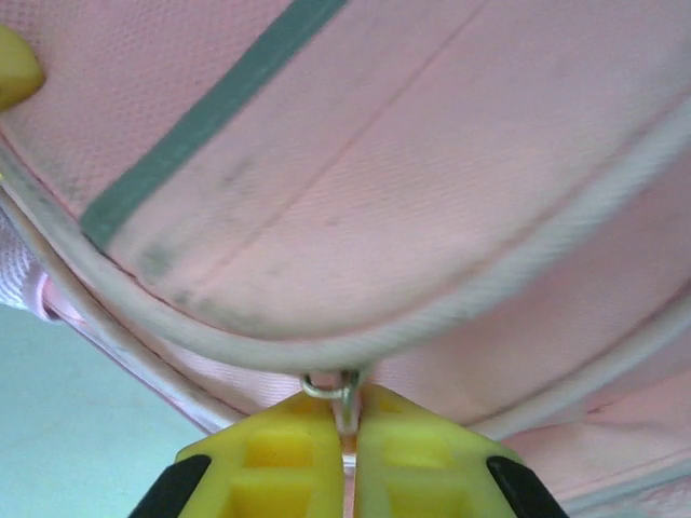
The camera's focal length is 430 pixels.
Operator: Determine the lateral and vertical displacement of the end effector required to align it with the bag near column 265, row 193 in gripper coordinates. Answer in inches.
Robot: Left 0.7in, up 1.8in.
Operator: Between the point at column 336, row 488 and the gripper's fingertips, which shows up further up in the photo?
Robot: The gripper's fingertips.
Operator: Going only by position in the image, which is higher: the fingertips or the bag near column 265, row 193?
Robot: The bag near column 265, row 193.
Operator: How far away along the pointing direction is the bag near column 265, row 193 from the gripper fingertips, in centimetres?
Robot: 1.6cm.
